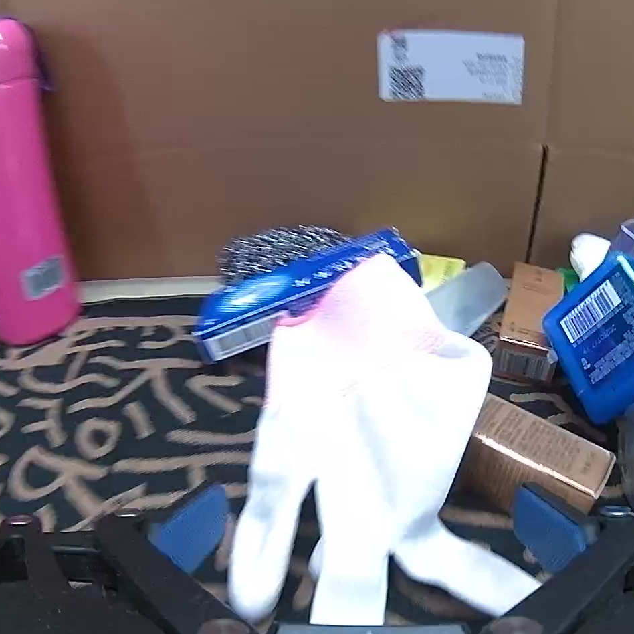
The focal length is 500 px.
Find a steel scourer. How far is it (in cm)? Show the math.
Pixel: (275, 245)
Edge pixels: (217, 266), (331, 228)
Size in the image = sqrt((331 - 217)^2 + (266 - 228)^2) = 120 px
Actual size ≈ 7.1 cm
Distance from the camera = focal length * actual size / size in the image = 500 * 7.1 / 120 = 29.6 cm
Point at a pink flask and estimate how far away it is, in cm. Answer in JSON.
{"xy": [1, 181], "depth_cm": 20.5}
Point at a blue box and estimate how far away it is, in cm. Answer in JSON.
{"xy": [302, 295], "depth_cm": 22.6}
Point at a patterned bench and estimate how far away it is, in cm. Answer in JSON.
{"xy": [8, 449], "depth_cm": 19.4}
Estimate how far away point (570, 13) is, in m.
0.207
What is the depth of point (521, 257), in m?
0.313
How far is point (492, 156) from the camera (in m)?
0.268
